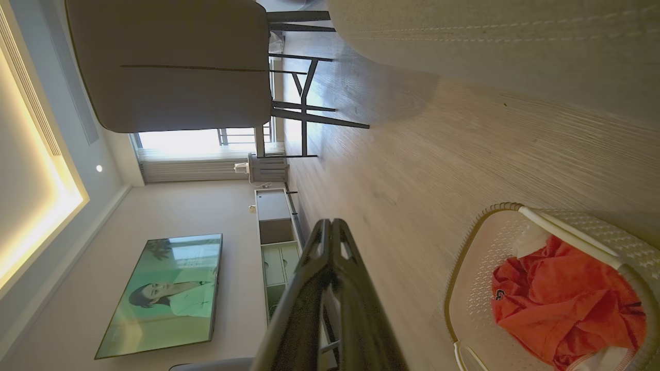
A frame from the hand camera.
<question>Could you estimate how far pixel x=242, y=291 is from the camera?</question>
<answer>2303 millimetres</answer>
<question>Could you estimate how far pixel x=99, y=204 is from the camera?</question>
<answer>3089 millimetres</answer>
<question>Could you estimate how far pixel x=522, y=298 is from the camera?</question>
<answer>399 millimetres</answer>
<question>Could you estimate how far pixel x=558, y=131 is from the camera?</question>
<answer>402 millimetres</answer>
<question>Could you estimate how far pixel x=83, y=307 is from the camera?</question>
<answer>2041 millimetres</answer>
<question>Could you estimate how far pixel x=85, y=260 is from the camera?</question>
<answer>2469 millimetres</answer>
